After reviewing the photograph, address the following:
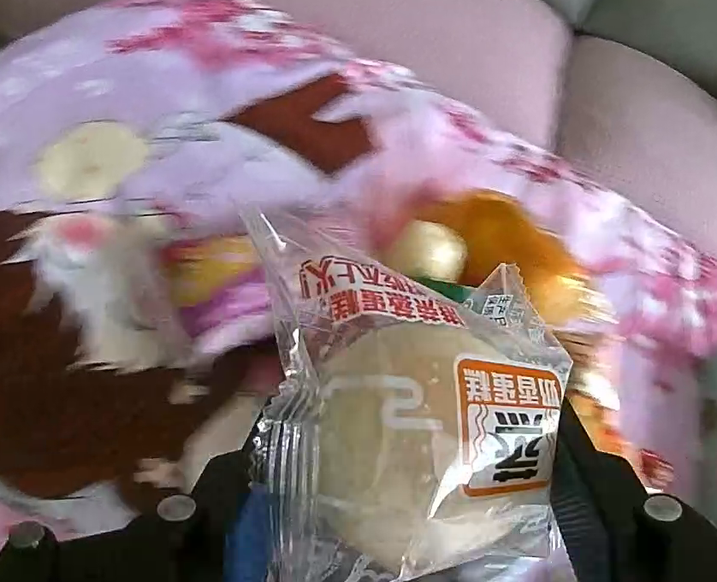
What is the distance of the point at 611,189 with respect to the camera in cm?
44.4

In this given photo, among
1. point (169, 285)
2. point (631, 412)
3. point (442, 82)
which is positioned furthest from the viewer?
point (442, 82)

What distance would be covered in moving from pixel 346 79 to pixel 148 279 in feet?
0.76

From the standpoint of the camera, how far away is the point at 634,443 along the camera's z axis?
24.9 cm

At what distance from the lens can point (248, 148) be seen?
283mm

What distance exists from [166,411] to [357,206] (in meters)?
0.15

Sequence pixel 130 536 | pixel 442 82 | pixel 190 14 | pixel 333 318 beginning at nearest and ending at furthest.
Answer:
pixel 130 536
pixel 333 318
pixel 190 14
pixel 442 82

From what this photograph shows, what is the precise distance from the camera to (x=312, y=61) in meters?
0.37

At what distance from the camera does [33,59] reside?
0.920 ft

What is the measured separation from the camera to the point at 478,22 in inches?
22.26

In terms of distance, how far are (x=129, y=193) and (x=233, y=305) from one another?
9.4 cm

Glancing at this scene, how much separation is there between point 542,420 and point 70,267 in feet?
0.67

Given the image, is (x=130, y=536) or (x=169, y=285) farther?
(x=169, y=285)

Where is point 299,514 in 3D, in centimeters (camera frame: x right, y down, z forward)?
(-1.2, 4.3, 9.5)

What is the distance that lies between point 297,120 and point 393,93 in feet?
0.32

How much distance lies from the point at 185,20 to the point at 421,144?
214 millimetres

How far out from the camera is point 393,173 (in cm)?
31.1

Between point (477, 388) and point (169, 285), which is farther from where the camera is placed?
point (169, 285)

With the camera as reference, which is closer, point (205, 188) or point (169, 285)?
point (169, 285)

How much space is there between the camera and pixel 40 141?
0.797 ft

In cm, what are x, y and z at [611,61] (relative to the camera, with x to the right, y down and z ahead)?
(38.8, -35.9, 69.7)

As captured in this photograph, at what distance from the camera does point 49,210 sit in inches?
8.75

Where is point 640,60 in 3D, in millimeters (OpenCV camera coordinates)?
(467, -391, 732)
